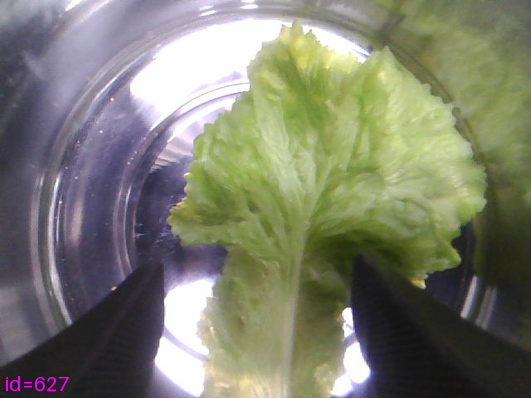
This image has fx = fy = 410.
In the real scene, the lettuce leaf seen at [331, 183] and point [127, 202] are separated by eight centimetres, point to point.
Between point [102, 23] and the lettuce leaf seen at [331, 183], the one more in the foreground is the lettuce leaf seen at [331, 183].
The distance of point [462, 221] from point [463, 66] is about five centimetres.
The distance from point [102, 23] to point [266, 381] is thirteen centimetres.
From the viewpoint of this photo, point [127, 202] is sixteen centimetres away.
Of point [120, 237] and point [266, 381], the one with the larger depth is point [120, 237].
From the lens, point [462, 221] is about thirteen centimetres away.
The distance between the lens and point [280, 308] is thirteen centimetres.
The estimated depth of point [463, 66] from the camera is fourteen centimetres.
